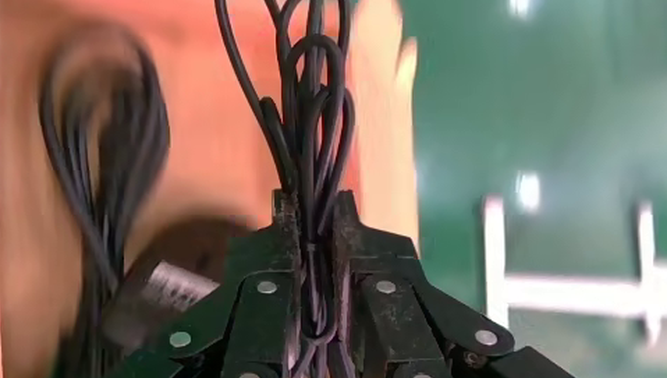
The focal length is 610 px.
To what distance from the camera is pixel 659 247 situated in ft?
4.356

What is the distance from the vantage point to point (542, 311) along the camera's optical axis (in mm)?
1050

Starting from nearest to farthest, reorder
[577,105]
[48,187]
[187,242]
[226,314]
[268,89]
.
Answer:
[226,314] < [48,187] < [187,242] < [268,89] < [577,105]

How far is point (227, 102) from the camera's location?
0.347 m

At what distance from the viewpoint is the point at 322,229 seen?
15.1 centimetres

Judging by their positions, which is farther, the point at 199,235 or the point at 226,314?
the point at 199,235

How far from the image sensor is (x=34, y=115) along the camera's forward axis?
272 mm

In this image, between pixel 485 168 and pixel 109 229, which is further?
pixel 485 168

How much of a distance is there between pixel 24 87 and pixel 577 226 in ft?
3.446

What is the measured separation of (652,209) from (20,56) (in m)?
1.330

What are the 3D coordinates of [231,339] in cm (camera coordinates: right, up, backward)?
(-1.6, -2.4, -9.6)

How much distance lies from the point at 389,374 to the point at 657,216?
141.1cm

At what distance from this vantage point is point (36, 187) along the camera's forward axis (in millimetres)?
270

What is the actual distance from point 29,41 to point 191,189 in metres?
0.110

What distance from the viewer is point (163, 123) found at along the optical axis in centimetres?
31.6

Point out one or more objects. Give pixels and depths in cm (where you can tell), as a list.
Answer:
- mouse [159, 282]: 29.0 cm
- power cord [96, 152]
- box [215, 116]: 34.2 cm

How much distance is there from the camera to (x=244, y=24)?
34.7 centimetres

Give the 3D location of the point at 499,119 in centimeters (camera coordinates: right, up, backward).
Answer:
(26.6, 11.3, -102.2)
